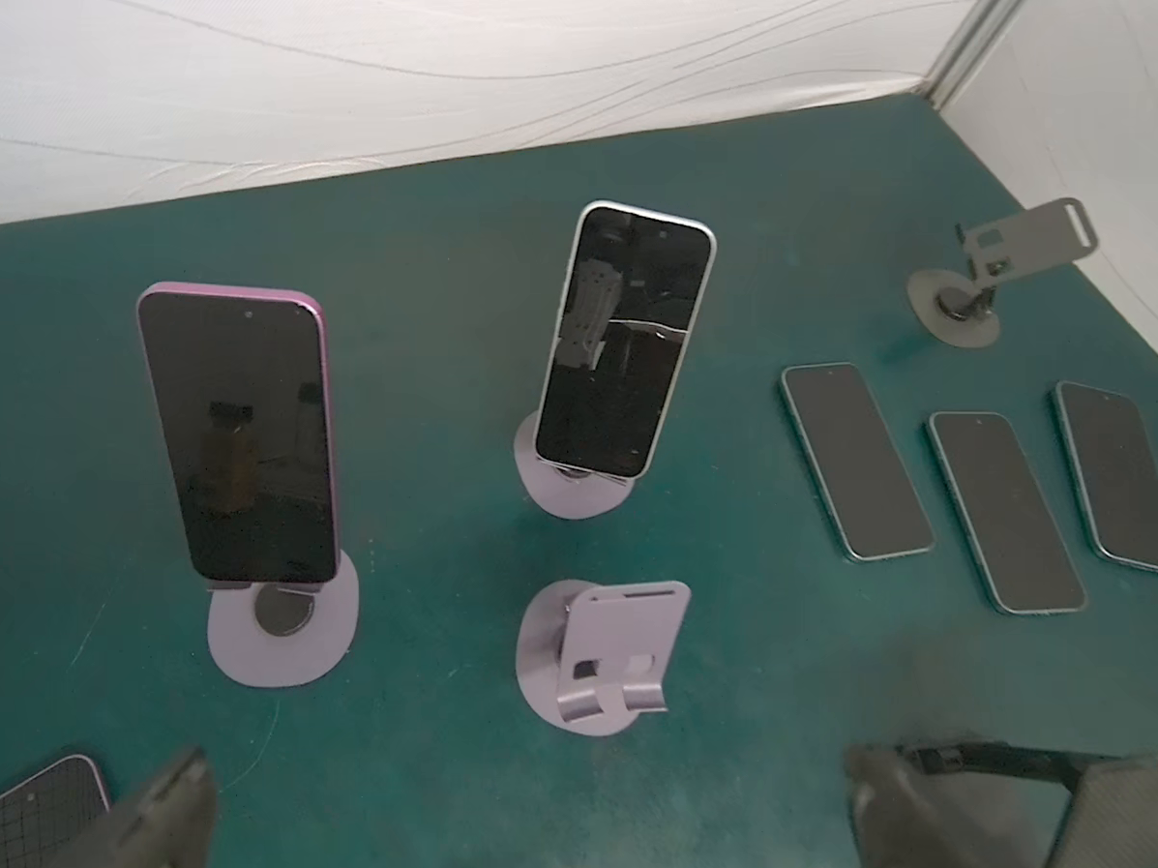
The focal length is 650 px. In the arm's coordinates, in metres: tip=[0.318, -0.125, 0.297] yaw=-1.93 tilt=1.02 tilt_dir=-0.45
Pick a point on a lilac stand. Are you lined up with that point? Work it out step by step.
Lilac stand: pixel (281, 631)
Spot straight below the gripper: (448, 829)
Offset right in the image ≈ -0.100 m
Offset up in the image ≈ 0.091 m
Image right, in the arm's axes = (cos(yaw), sin(yaw)) = (cos(-1.93), sin(-1.93)) = (-0.352, -0.936)
Image up, in the arm's axes = (-sin(yaw), cos(yaw)) = (0.936, -0.352)
Move = offset right × image right + offset up × image up = -0.100 × (-0.352, -0.936) + 0.091 × (0.936, -0.352) = (0.120, 0.062) m
Goal = tip + move = (0.318, -0.125) + (0.120, 0.062) = (0.438, -0.063) m
Length of the move = √(0.120² + 0.062²) = 0.135 m
Lined up (within 0.02 m)? 0.135 ≥ 0.02, so no
